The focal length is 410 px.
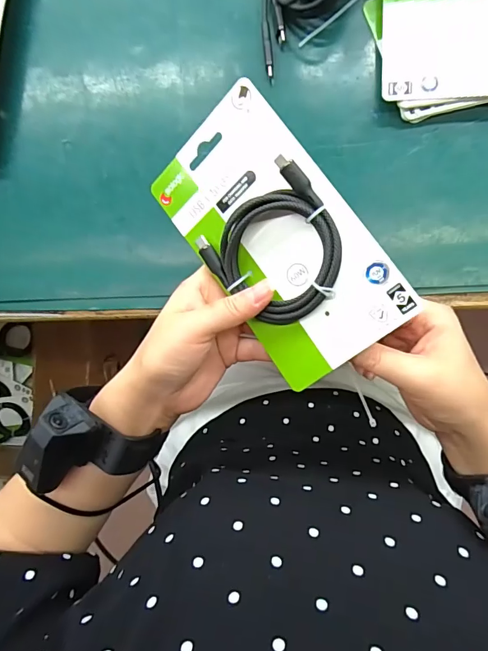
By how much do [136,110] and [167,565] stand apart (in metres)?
0.335

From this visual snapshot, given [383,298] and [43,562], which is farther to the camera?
[43,562]

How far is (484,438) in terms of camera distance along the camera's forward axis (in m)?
0.262

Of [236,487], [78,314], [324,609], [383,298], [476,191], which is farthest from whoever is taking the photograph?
[78,314]

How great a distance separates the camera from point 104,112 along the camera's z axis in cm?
34.8

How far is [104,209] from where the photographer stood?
13.80 inches

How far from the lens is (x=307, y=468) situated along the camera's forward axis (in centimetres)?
31.8

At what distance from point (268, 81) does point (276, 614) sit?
353mm

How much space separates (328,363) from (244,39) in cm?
26.2

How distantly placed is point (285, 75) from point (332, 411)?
0.984ft

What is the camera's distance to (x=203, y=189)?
282mm

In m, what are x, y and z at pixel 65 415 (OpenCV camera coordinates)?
(-0.106, 0.053, 0.246)

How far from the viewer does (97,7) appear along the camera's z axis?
34.7 centimetres

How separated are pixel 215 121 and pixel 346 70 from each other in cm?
12.6

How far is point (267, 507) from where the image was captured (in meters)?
0.258

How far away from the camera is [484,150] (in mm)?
304

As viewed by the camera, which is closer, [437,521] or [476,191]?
[437,521]

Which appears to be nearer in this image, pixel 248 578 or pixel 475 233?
pixel 248 578

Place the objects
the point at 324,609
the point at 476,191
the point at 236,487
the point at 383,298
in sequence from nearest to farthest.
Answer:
the point at 324,609, the point at 383,298, the point at 236,487, the point at 476,191

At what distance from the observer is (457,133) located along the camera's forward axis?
30.6cm

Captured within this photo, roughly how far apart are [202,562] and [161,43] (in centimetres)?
38.2

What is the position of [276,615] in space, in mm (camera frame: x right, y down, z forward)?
(16, 142, 200)

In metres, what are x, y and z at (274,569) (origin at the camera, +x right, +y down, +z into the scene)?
(0.016, 0.132, 0.222)
